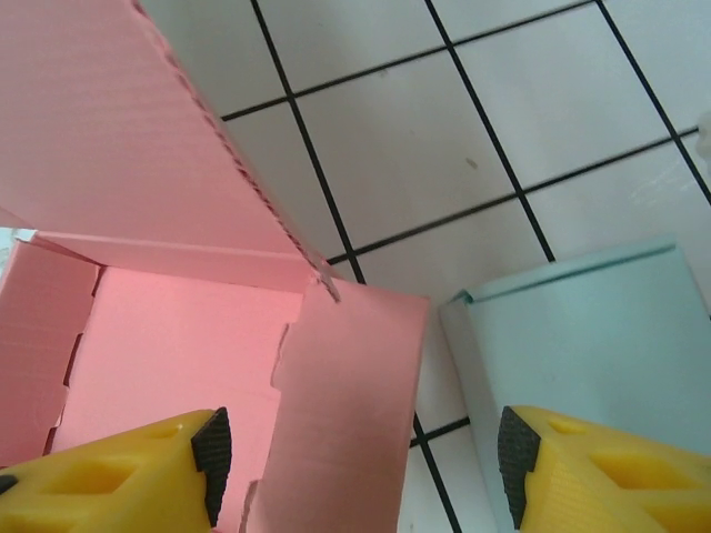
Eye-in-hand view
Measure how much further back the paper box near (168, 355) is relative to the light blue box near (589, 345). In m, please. About 0.033 m
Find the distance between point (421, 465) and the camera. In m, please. About 0.213 m
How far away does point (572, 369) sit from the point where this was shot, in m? About 0.182 m
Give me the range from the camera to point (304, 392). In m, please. About 0.128 m
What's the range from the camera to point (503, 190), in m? About 0.243 m
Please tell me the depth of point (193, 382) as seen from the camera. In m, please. About 0.214 m
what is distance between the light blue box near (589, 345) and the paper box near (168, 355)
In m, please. About 0.195 m
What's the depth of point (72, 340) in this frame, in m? About 0.216 m
